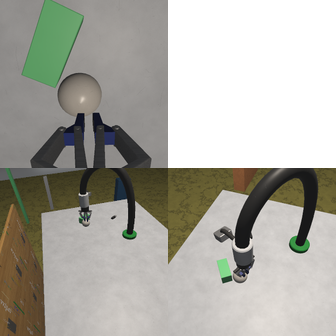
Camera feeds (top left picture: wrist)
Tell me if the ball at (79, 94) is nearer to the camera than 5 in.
No.
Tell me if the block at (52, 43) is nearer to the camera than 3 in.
No.
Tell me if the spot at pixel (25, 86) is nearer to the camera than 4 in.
No.
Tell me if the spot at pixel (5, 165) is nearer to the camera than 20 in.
Yes.
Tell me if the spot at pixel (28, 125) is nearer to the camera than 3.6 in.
No.
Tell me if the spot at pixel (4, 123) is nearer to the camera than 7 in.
No.
